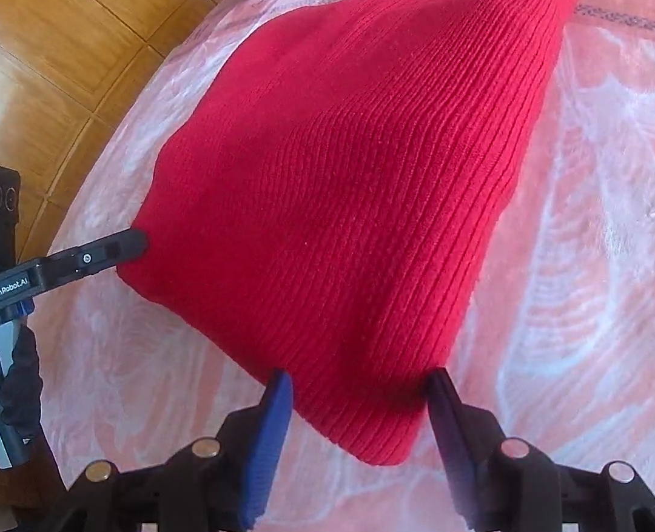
Question: Find the distance between the point at x=74, y=337 and the point at x=295, y=269. (in centimeters) Just the number.
Answer: 30.6

Question: Which lies at the greater depth: the point at x=74, y=337 or the point at x=141, y=479?
Answer: point at x=74, y=337

Question: Which of these is closer to the viewer: the point at x=295, y=269 or the point at x=460, y=484?
Answer: point at x=460, y=484

Question: Could you tell me how far apart the point at x=460, y=484 and the point at x=170, y=274 really are? (in centimeters) Just the number.
Answer: 16.8

